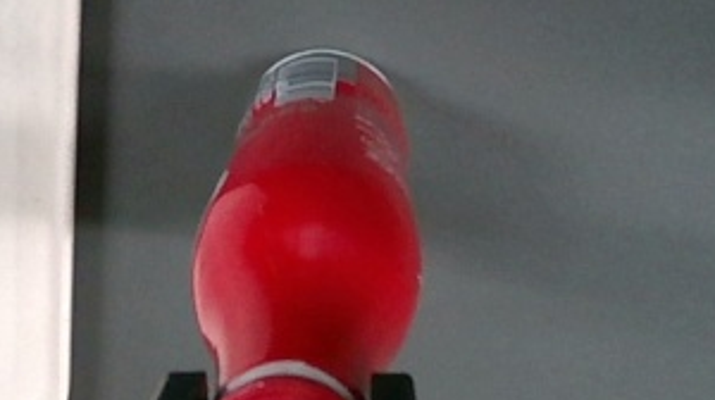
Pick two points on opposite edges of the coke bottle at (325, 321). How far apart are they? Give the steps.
True span ≈ 4.3 cm
Edges: (199, 321), (411, 321)
Span in the image = 411 − 199 = 212 px
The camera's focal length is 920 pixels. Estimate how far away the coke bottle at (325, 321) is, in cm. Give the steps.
Depth = focal length × true span / span in the image = 920 × 4.3 / 212 = 18.7 cm
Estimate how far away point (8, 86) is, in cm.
30.1
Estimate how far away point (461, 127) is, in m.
0.31
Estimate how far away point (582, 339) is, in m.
0.33
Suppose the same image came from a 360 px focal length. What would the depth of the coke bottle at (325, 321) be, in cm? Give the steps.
Depth = focal length × true span / span in the image = 360 × 4.3 / 212 = 7.3 cm
